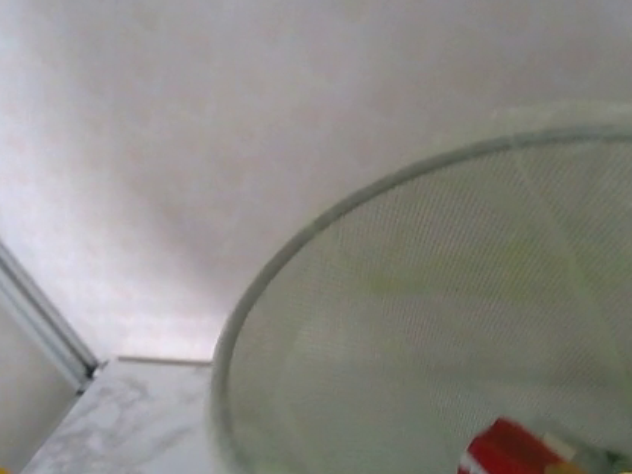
For this image, determine the depth of the red-and-yellow labelled bottle at column 514, row 468. Give it in cm. Round it.
around 35 centimeters
For this image, determine the depth of the point at column 420, row 43. Give it in cm. Round it.
around 39 centimeters
For this image, determine the depth of the point at column 25, row 73. Give it in cm. Round it.
around 55 centimeters
For this image, determine the depth of the point at column 152, row 334. Give it in cm. Round it.
around 77 centimeters
For this image, determine the depth of the point at column 606, row 395. Give it in cm. Round it.
around 41 centimeters
For this image, determine the depth of the point at column 579, row 406. Give it in cm. Round it.
around 43 centimeters
From the camera's point of view, is the point at column 395, row 6 more than 18 centimeters away? (yes/no)
yes
